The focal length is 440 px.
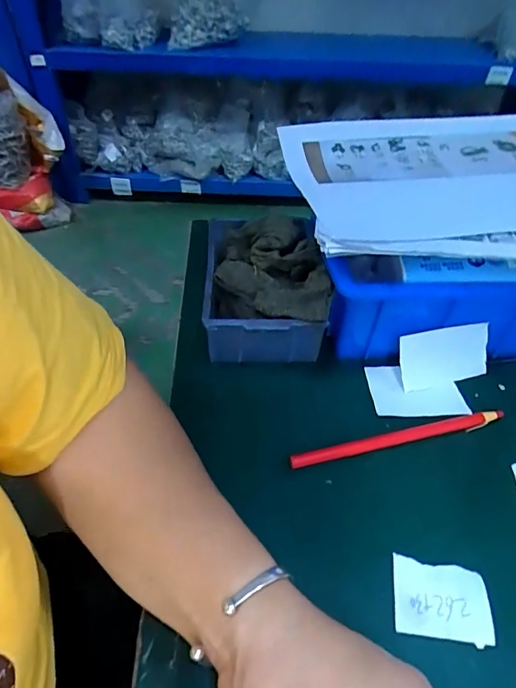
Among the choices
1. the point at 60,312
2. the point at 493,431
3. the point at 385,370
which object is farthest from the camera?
the point at 385,370

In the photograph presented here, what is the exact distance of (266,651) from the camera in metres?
0.173

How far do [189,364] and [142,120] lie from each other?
2223 millimetres

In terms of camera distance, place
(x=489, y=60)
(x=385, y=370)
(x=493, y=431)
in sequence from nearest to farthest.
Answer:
1. (x=493, y=431)
2. (x=385, y=370)
3. (x=489, y=60)

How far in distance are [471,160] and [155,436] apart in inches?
14.61

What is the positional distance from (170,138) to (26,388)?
2258 mm

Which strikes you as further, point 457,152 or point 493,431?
point 457,152

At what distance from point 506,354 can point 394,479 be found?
0.513ft

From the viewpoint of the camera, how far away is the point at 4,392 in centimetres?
16.9

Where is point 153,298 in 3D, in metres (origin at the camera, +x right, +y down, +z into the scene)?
(-0.388, -0.170, 1.623)

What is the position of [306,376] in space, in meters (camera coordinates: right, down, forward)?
(0.041, 0.027, 0.366)

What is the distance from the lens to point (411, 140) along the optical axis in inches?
16.24

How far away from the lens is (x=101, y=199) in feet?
7.544

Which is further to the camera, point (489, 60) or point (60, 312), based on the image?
point (489, 60)

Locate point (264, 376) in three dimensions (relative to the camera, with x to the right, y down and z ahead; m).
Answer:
(0.006, 0.027, 0.364)

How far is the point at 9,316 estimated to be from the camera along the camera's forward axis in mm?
168

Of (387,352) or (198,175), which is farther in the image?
(198,175)

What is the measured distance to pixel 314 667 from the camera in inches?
6.57

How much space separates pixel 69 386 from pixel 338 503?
187mm

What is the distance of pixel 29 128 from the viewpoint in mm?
2099

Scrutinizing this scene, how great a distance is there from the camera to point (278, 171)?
1.795 meters

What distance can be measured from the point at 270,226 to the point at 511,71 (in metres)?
1.439

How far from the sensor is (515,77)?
1.368 m
